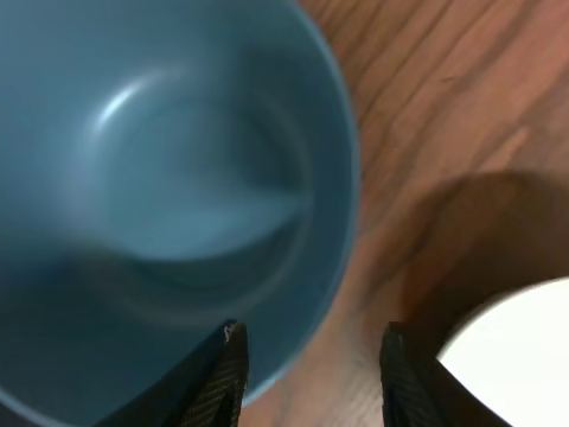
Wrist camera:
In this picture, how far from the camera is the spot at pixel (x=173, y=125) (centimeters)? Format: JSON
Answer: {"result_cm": 19.0}
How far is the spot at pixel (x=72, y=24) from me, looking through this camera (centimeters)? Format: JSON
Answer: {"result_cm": 16.0}
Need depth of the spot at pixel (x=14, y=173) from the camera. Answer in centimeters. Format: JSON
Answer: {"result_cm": 17.6}
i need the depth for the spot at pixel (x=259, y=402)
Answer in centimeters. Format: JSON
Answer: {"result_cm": 18.2}
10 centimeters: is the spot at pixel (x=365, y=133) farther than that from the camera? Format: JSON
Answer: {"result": true}
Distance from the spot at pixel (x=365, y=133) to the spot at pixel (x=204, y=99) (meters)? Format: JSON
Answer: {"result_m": 0.078}
